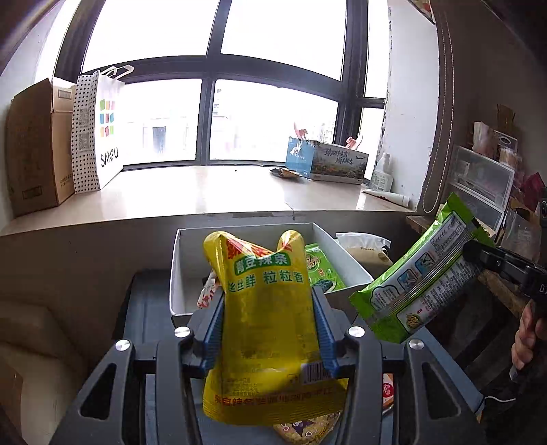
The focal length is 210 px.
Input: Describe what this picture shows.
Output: Black robot grippers are working at a table with a white open box and colourful snack packages, in front of a large window with a wide ledge.
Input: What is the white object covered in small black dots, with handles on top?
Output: A paper shopping bag
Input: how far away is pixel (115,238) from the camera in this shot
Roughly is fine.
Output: 357 millimetres
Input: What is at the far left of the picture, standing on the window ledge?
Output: It is a brown cardboard box.
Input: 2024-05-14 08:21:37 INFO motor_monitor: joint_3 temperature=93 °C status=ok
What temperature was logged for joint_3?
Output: 93 °C
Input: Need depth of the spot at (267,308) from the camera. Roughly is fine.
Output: 98 millimetres
